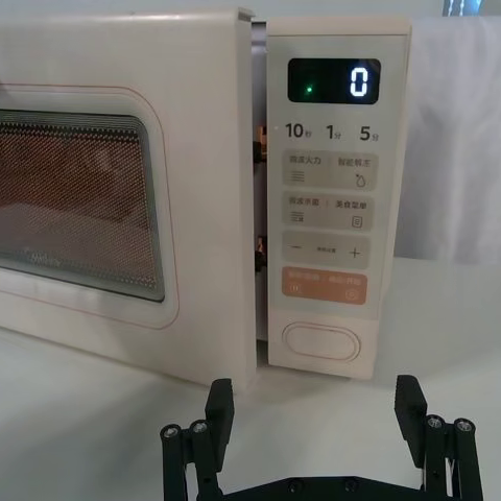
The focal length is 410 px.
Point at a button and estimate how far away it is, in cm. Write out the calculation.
Pixel: (310, 339)
Opposite edges: (282, 336), (359, 346)
Span in pixels = sqrt((359 - 282)**2 + (346 - 336)**2) = 78 px
True span ~ 5.7 cm
Distance from the camera = focal length * true span / span in pixels = 410 * 5.7 / 78 = 30.0 cm
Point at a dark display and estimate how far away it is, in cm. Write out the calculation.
Pixel: (317, 80)
Opposite edges: (288, 81), (379, 81)
Span in pixels = 379 - 288 = 91 px
True span ~ 5.2 cm
Distance from the camera = focal length * true span / span in pixels = 410 * 5.2 / 91 = 23.4 cm
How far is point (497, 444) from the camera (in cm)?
27.3
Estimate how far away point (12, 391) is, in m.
0.304
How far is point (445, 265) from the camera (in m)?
0.532
